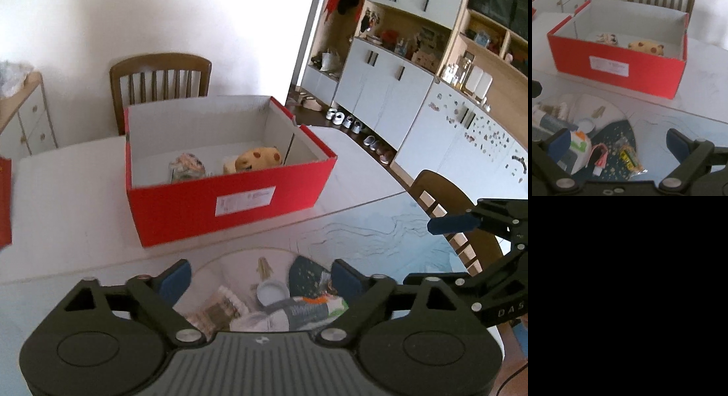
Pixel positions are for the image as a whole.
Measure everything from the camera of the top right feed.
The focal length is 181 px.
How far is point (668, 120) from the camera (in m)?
0.331
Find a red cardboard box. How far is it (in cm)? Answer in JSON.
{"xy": [618, 68], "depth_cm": 34.4}
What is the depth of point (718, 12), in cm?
99.2
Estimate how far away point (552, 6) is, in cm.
91.2
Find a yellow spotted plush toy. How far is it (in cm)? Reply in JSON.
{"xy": [647, 47], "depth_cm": 36.3}
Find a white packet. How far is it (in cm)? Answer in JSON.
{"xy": [580, 141], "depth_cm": 22.5}
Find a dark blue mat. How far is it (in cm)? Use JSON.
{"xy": [618, 134], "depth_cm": 31.3}
